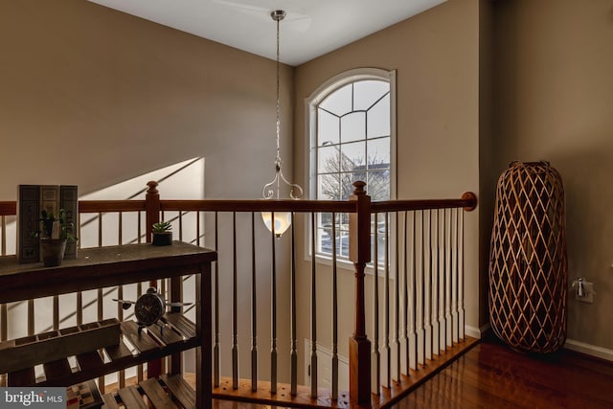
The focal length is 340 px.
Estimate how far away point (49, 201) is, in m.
1.21
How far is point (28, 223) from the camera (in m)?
1.17
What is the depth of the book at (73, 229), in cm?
124.9
